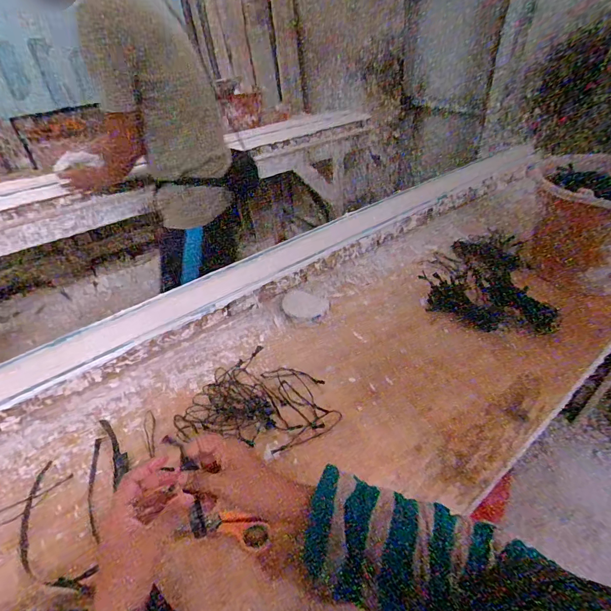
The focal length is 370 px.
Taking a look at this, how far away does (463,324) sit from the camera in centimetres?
67.2

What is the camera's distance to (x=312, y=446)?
502mm

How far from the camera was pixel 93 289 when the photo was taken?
7.509 ft

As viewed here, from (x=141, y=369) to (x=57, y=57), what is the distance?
192.7cm

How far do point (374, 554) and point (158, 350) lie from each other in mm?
458

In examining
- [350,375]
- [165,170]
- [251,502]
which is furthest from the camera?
[165,170]

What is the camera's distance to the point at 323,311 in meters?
0.726

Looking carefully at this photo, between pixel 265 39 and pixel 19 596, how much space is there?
7.403ft

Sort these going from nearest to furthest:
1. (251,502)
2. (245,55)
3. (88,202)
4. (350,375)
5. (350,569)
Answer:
1. (350,569)
2. (251,502)
3. (350,375)
4. (88,202)
5. (245,55)

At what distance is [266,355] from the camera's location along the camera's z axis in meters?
0.641

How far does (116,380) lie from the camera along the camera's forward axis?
607 millimetres

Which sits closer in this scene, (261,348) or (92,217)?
(261,348)

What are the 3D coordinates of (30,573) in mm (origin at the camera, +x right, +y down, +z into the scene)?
(-295, 287, 399)

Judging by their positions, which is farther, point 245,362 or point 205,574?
point 245,362

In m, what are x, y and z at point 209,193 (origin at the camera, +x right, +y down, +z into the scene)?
(-0.319, -0.372, 1.238)

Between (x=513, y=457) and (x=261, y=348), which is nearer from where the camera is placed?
(x=513, y=457)

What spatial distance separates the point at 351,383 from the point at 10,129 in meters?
2.193

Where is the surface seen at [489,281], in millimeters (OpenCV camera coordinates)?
(390, -51, 788)

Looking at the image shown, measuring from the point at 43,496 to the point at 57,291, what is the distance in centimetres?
210.9

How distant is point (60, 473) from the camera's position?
0.491m

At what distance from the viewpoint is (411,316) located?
0.717 m

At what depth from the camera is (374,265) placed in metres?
0.855

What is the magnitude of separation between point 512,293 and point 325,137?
1.265 meters
